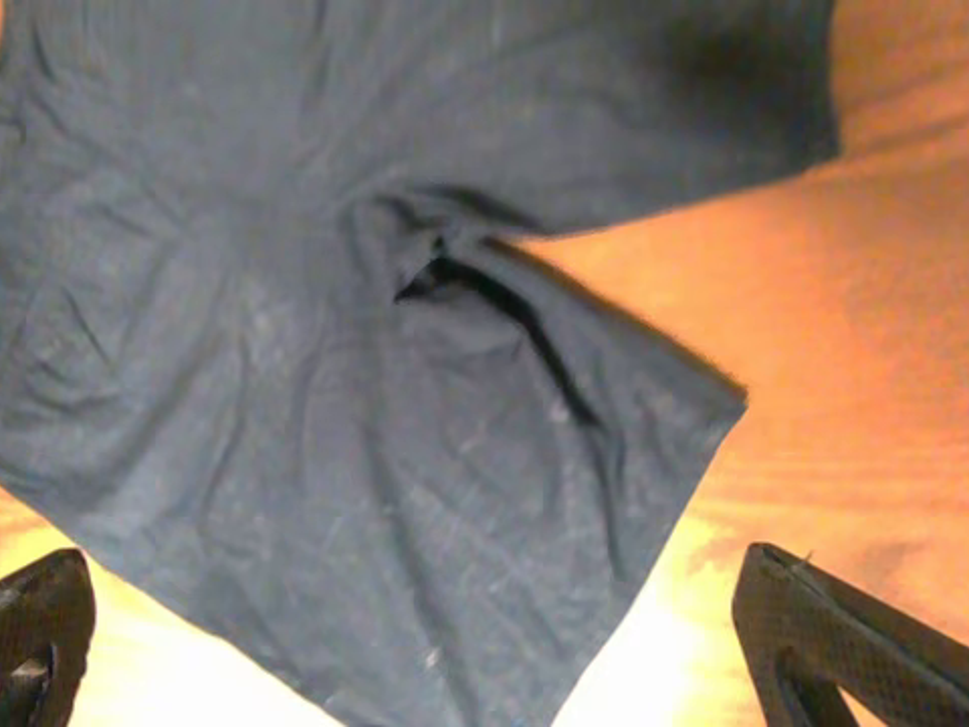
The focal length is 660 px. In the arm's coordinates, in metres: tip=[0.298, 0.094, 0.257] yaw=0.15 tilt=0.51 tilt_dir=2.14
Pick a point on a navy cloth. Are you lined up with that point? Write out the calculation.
Navy cloth: pixel (227, 336)
Spot straight below the gripper: (520, 441)
Gap right in the image: about -0.175 m
Gap up in the image: about 0.059 m
Image right, in the arm's axes = (cos(yaw), sin(yaw)) = (cos(0.15), sin(0.15)) = (0.989, 0.149)
Image up, in the arm's axes = (-sin(yaw), cos(yaw)) = (-0.149, 0.989)
Move = gap right * image right + gap up * image up = -0.175 * (0.989, 0.149) + 0.059 * (-0.149, 0.989) = (-0.182, 0.032) m
Target = tip + move = (0.298, 0.094) + (-0.182, 0.032) = (0.116, 0.126) m
Length of the move = sqrt((-0.182)^2 + 0.032^2) = 0.185 m
Lined up (within 0.02 m)? 0.185 >= 0.02, so no
